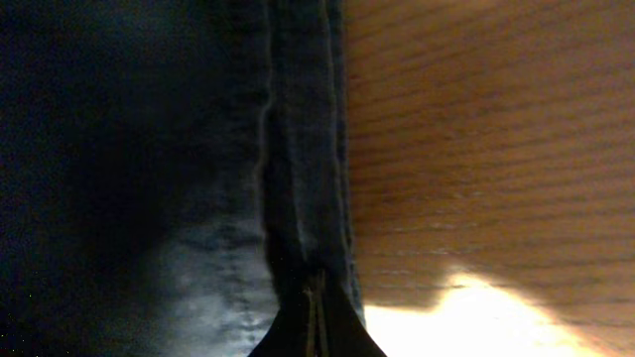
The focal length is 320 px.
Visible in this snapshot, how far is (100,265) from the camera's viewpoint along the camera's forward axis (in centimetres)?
12.0

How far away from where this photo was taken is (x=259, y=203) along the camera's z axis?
0.100 metres

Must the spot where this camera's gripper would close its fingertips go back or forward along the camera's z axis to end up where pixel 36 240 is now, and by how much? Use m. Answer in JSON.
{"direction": "forward", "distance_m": 0.025}

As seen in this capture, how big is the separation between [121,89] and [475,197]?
0.361 ft

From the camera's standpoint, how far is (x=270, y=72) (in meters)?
0.091

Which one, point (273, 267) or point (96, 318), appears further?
point (96, 318)

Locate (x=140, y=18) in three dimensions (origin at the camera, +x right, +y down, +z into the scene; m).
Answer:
(-0.052, -0.048, 0.096)

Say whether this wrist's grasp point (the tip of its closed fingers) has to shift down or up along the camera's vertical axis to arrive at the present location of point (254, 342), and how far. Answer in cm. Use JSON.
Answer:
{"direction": "down", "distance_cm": 2.2}

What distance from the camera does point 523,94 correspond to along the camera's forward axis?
69mm

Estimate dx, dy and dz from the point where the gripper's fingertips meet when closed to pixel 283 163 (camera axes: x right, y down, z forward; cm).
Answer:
(-0.9, -3.9, 0.0)

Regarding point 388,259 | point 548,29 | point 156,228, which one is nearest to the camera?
point 548,29

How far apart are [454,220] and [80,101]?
123 millimetres

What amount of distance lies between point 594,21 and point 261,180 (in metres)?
0.085

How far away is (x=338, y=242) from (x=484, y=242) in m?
0.038

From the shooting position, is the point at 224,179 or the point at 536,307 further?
the point at 224,179

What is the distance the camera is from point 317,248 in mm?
96

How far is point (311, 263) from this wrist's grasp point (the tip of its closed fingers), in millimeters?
9

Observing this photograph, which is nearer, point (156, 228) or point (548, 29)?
point (548, 29)

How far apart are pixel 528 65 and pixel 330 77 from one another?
45 mm

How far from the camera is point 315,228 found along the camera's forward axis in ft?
0.313

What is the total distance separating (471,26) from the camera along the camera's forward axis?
0.070 meters

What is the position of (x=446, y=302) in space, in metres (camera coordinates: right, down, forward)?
(0.036, 0.034, 0.086)

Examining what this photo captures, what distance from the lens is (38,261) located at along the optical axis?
0.121 m

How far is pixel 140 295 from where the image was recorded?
120 millimetres

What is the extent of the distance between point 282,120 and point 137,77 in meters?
0.050

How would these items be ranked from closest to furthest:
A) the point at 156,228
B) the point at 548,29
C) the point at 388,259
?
the point at 548,29
the point at 388,259
the point at 156,228

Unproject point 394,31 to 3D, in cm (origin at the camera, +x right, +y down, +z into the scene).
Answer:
(1.9, -3.4, 7.5)
